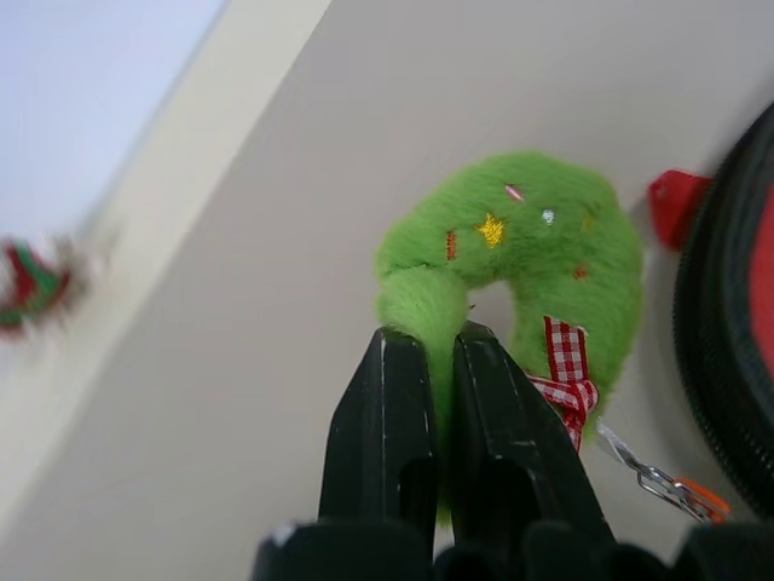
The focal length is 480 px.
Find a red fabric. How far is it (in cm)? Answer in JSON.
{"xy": [675, 194], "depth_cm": 15.2}
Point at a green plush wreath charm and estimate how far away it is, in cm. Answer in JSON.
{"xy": [530, 220], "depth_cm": 10.2}
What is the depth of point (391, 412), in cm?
6.6
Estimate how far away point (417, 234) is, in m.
0.102
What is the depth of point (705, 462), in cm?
13.1
